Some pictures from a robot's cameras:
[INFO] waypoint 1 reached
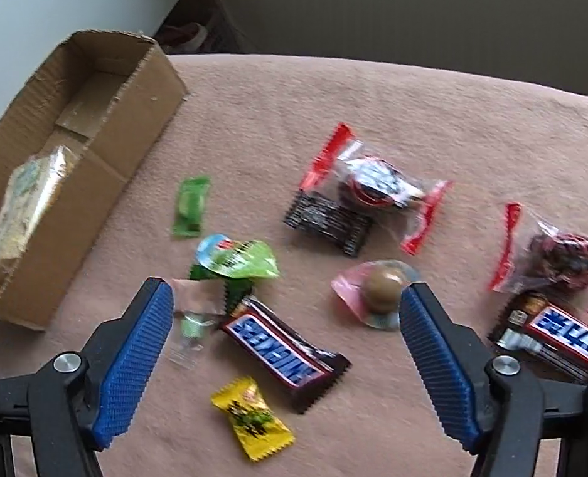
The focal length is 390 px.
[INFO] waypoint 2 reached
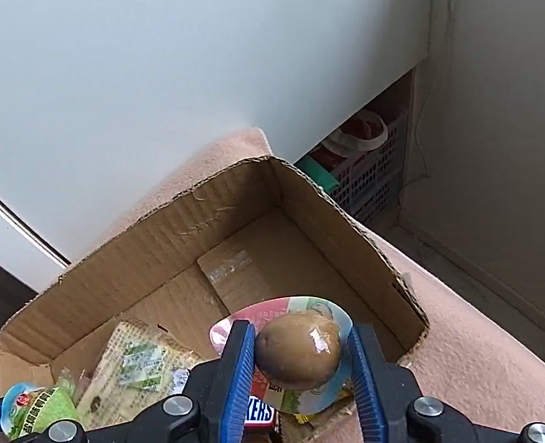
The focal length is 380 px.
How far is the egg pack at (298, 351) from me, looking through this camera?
108mm

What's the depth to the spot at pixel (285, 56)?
388mm

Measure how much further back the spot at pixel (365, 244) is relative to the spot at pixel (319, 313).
84mm

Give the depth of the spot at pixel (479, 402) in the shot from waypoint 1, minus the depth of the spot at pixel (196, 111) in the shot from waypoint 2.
-284mm

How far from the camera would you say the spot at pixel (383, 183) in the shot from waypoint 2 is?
828mm

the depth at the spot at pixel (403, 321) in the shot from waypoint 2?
202mm

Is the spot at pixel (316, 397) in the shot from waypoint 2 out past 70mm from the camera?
yep

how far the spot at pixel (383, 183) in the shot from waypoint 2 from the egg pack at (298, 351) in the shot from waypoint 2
768mm

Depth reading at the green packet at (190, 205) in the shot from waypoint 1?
270mm

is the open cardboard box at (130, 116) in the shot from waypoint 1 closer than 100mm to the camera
nope

